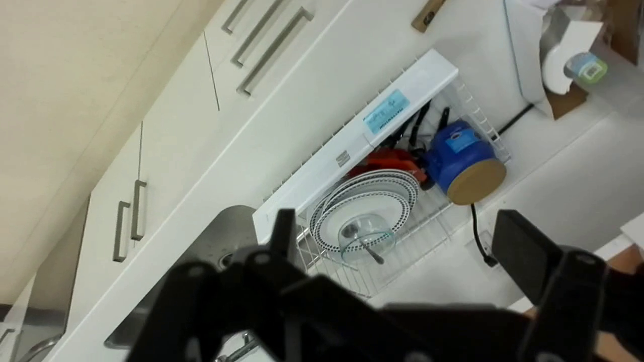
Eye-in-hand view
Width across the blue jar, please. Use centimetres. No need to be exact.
20 centimetres
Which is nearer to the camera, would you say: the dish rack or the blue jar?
the blue jar
